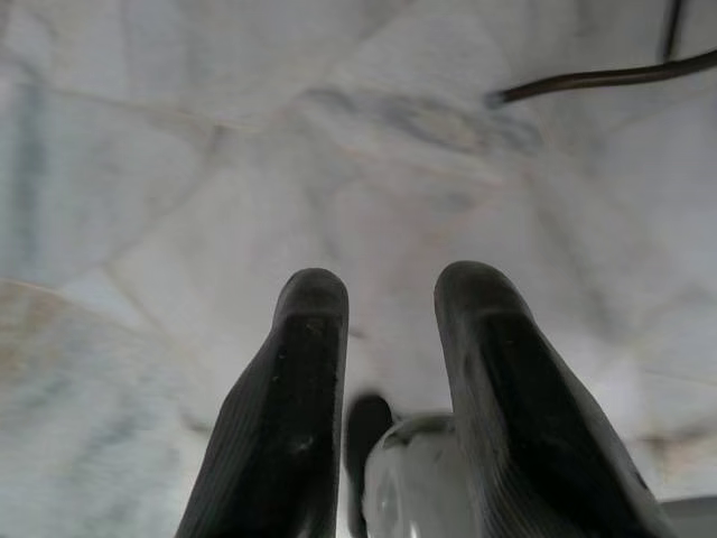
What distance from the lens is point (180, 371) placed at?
64.2 centimetres

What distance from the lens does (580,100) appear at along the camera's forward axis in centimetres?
80.4

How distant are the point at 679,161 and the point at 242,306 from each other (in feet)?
2.639

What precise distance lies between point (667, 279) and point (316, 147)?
0.607m

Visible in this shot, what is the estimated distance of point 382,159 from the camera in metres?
0.704

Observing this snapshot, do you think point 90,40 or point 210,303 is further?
point 90,40

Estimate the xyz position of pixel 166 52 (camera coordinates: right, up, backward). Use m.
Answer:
(-0.342, 0.380, -0.795)

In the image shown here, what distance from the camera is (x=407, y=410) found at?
63.9cm

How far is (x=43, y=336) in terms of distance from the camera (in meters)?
0.650

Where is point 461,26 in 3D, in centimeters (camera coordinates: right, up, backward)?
(17.9, 43.3, -80.9)

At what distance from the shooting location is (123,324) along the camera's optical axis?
65.3cm

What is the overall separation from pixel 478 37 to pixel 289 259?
52.6cm

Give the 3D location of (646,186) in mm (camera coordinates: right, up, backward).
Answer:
(507, 145, -800)

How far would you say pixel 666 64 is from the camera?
2.206 feet

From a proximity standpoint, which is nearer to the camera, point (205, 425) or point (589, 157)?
point (205, 425)

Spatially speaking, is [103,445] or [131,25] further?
[131,25]

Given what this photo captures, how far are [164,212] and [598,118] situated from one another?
755 millimetres

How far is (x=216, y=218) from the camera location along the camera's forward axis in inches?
26.83

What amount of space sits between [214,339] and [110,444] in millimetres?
199

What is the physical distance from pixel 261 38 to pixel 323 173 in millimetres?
300

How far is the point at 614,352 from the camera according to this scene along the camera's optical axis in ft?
2.189
